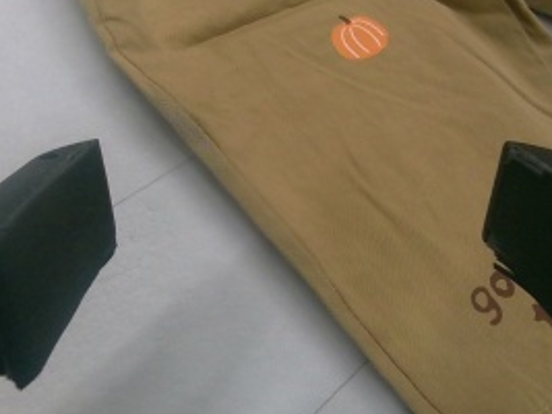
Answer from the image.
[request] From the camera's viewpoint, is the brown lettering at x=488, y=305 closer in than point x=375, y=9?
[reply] Yep.
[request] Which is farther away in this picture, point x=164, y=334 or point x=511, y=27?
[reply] Point x=511, y=27.
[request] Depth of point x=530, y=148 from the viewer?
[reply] 8.7 cm.
